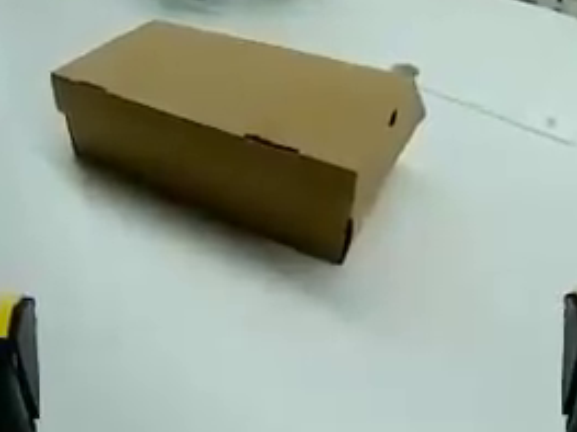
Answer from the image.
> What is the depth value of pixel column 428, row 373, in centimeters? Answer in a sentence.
Seen from the camera, pixel column 428, row 373 lies at a depth of 27.8 cm.
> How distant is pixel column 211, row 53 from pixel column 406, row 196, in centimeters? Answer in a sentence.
Measured in 3D, the distance from pixel column 406, row 196 to pixel column 211, row 53 is 22.2 cm.
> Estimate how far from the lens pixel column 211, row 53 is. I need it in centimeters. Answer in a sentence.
Pixel column 211, row 53 appears at a camera distance of 40.7 cm.
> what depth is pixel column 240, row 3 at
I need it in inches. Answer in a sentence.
The camera sees pixel column 240, row 3 at a depth of 31.1 in.
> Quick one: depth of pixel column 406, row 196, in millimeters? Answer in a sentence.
Pixel column 406, row 196 has a depth from the camera of 406 mm.
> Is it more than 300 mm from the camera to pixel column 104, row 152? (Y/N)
Y.
